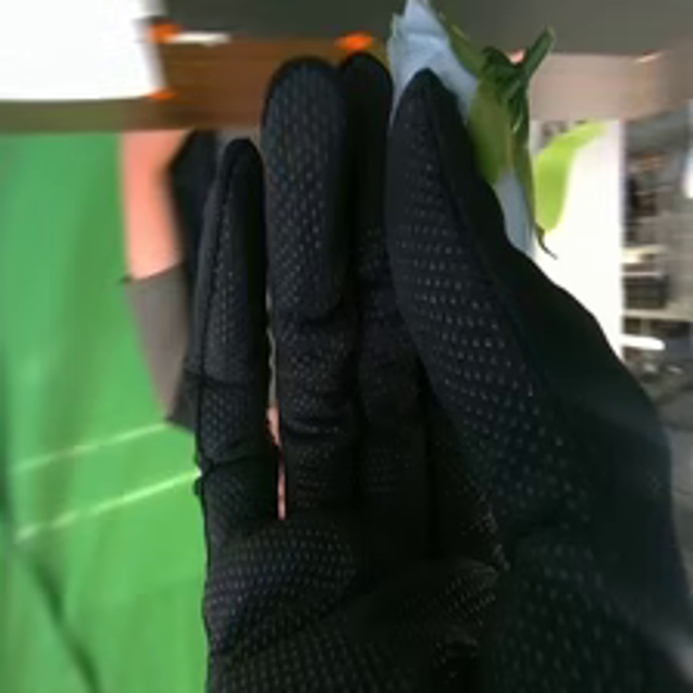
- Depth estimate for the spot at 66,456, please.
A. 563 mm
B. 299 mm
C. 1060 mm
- C
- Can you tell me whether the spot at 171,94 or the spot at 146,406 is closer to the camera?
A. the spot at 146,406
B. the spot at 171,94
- B
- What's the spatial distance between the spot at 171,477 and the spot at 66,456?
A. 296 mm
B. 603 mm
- A
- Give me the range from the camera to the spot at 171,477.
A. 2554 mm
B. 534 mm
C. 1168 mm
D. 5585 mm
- C
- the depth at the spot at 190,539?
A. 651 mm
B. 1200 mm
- B
